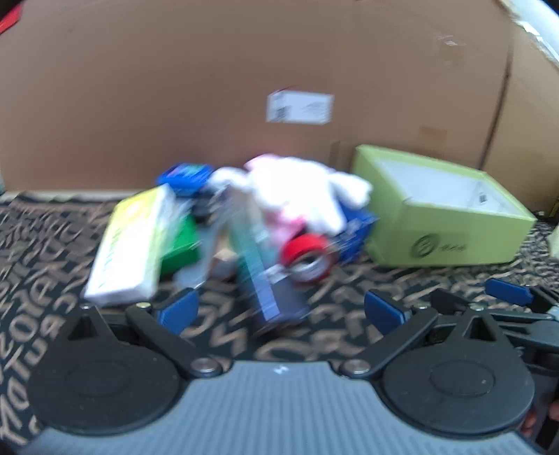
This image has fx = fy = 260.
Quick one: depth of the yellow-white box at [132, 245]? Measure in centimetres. 19.9 cm.
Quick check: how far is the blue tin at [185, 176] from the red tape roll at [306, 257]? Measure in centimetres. 16.5 cm.
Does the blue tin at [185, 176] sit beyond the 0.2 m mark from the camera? Yes.
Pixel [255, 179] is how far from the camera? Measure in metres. 0.294 m.
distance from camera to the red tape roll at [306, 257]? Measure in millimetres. 240 mm.
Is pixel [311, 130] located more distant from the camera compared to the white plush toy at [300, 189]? Yes.
